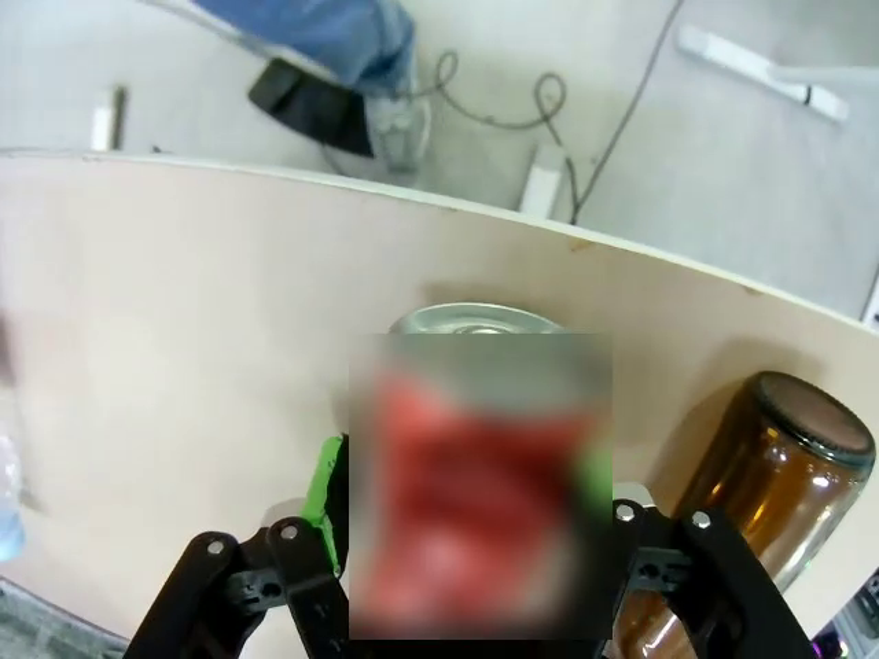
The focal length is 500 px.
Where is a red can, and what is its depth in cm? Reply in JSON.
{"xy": [474, 320], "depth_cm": 13.3}
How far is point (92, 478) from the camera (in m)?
0.185
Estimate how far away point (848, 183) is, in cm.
71.3
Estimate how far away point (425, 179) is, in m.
0.827
